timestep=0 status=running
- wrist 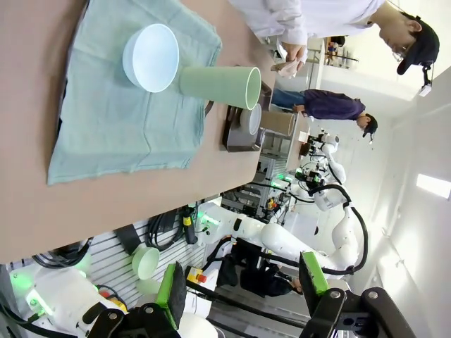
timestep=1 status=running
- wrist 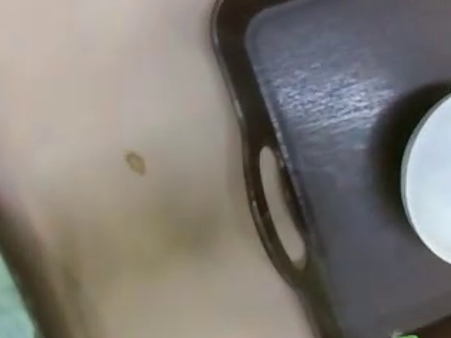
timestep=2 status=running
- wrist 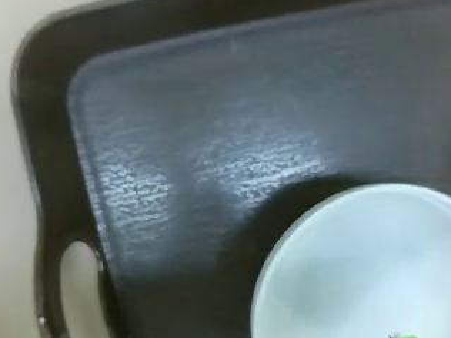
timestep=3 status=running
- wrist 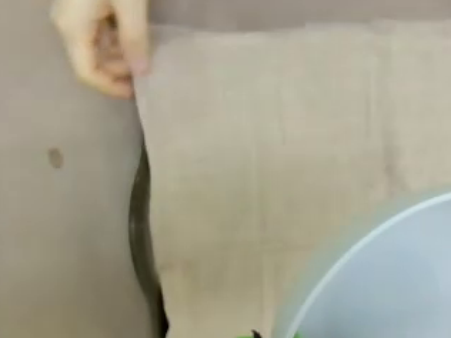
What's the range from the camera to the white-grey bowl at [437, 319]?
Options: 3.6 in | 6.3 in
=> 6.3 in
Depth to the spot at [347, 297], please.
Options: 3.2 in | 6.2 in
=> 6.2 in
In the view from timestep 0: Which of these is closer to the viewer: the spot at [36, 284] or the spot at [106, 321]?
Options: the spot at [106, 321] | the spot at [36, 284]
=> the spot at [106, 321]
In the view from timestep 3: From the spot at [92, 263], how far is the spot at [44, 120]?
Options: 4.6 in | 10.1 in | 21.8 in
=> 4.6 in
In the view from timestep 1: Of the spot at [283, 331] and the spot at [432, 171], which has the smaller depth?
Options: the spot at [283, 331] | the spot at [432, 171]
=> the spot at [432, 171]
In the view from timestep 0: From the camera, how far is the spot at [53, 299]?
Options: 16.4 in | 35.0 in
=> 16.4 in
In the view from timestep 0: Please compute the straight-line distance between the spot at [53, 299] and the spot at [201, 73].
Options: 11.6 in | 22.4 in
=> 22.4 in
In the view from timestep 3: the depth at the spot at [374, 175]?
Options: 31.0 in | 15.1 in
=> 15.1 in
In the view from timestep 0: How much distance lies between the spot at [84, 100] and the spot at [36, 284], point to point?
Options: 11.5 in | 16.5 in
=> 16.5 in
